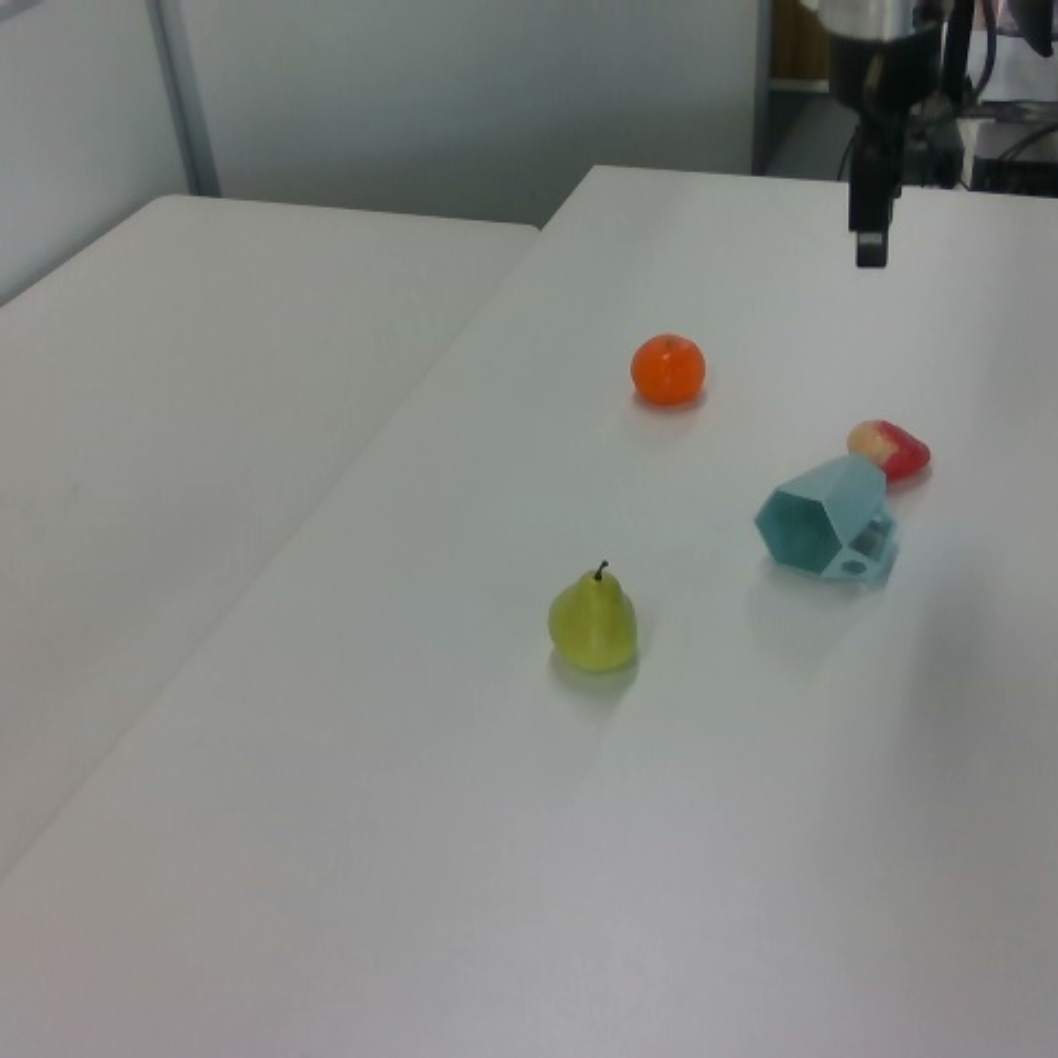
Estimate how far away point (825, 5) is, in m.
0.88
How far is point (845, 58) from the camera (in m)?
0.90
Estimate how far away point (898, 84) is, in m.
0.89
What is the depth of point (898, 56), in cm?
87.9
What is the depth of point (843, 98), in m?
0.92
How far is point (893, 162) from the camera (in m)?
0.94
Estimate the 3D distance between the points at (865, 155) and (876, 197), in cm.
3.0
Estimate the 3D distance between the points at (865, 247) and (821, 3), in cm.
17.2
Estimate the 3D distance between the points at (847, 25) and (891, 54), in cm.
3.6
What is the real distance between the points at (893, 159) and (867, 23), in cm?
11.5
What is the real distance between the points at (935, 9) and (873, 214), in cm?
13.9
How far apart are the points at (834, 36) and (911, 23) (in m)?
0.06
